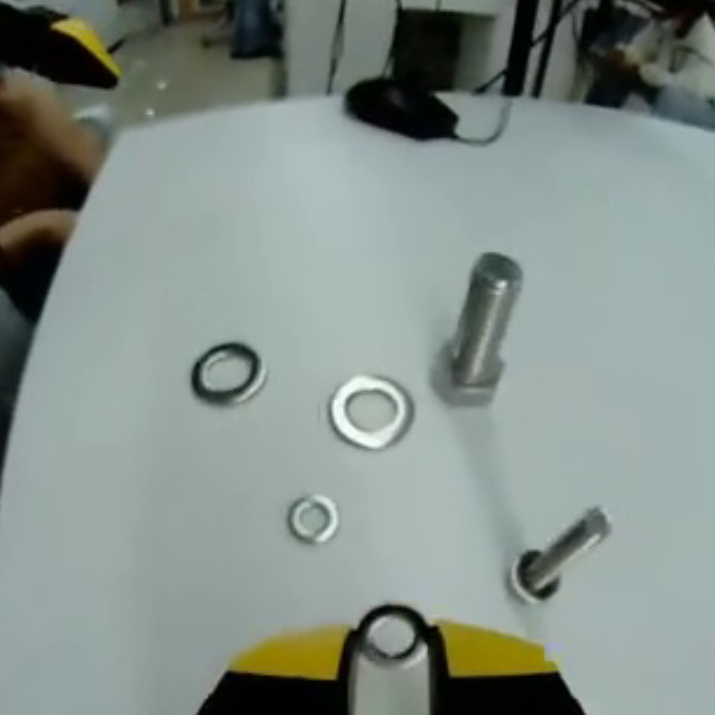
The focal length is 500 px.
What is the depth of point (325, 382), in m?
0.224
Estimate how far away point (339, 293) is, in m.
0.258
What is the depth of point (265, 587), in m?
0.170
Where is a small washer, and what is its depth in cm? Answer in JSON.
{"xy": [365, 386], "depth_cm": 22.2}
